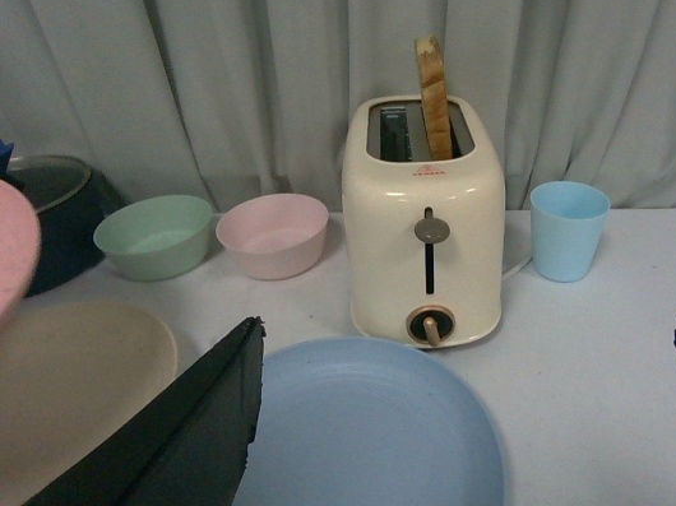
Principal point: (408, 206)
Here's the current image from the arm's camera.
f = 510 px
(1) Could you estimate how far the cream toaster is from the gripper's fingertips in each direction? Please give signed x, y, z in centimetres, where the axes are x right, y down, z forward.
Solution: (0.3, -1.4, 25.4)
